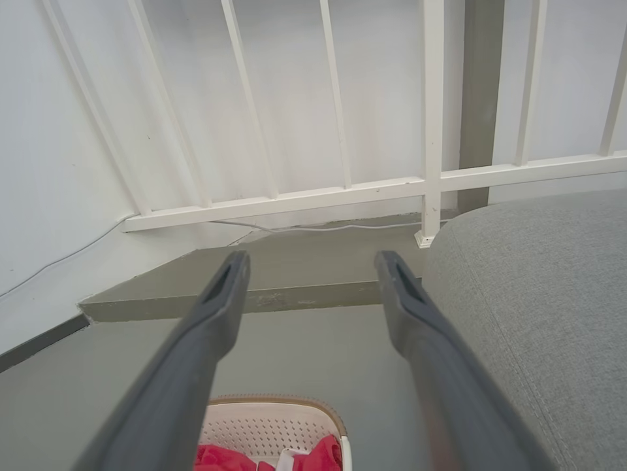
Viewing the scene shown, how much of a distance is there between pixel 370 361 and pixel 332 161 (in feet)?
2.051

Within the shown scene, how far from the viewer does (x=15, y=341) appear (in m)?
0.819

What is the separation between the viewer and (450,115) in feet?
3.152

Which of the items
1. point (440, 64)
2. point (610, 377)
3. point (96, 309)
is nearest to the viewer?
point (610, 377)

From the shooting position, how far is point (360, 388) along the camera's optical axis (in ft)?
2.019

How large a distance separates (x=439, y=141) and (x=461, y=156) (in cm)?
31.7

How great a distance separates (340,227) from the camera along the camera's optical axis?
959 mm

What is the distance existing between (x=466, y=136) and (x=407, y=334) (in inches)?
40.06

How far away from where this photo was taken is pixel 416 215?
3.293 ft

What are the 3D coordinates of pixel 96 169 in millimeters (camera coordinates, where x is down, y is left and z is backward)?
(-179, 584, -824)

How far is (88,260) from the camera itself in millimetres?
880

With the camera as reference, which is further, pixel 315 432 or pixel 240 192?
pixel 240 192

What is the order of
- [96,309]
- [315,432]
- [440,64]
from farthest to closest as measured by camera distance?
1. [96,309]
2. [440,64]
3. [315,432]

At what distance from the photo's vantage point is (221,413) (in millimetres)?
469

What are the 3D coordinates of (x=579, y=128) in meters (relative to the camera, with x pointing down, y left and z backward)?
(-0.272, -0.676, -0.810)

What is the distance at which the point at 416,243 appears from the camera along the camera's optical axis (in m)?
0.880

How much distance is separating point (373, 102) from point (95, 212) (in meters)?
0.854

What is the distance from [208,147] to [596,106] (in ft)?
3.488

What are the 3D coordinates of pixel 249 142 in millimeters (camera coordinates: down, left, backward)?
(-295, 205, -1009)

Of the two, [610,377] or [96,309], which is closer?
[610,377]

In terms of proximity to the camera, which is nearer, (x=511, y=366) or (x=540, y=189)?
(x=511, y=366)

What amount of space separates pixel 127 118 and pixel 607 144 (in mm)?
1173

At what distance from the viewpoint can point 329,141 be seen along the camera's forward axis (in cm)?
100.6
